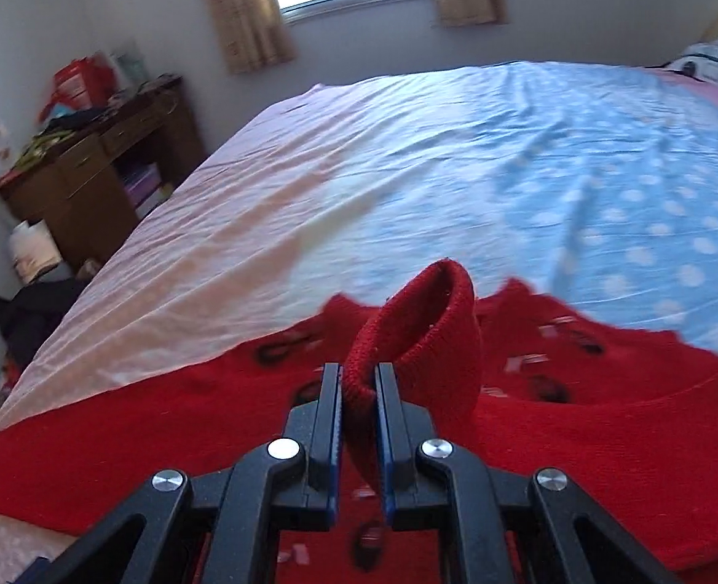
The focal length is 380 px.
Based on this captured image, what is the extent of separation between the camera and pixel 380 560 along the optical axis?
0.171 metres

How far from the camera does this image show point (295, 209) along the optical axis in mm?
484

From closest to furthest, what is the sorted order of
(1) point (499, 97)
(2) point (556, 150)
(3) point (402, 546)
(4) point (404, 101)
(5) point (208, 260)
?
1. (3) point (402, 546)
2. (5) point (208, 260)
3. (2) point (556, 150)
4. (1) point (499, 97)
5. (4) point (404, 101)

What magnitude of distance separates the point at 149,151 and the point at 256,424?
2129mm

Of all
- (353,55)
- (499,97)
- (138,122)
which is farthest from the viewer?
(353,55)

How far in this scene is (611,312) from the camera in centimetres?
26.1

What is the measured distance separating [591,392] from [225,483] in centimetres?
23.1

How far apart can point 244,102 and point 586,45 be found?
6.545 feet

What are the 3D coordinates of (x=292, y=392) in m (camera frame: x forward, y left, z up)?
(0.275, 0.049, -0.076)

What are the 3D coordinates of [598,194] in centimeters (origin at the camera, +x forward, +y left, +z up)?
(37.8, -28.8, 11.3)

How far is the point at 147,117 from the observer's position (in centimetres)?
162.4

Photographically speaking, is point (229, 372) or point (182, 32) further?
point (182, 32)

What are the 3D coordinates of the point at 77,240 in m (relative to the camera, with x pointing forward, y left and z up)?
(1.335, 1.254, 0.214)

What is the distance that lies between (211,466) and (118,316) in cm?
23.9

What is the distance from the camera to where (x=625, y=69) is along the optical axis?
870 mm

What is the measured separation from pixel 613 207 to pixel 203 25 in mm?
2284

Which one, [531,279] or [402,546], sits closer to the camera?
[402,546]

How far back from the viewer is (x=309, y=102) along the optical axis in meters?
1.027

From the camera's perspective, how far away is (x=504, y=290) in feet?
0.937

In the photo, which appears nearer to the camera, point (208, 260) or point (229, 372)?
point (229, 372)

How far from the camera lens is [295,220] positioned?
18.04 inches

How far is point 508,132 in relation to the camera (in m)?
0.559

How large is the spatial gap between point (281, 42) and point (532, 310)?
201.9cm
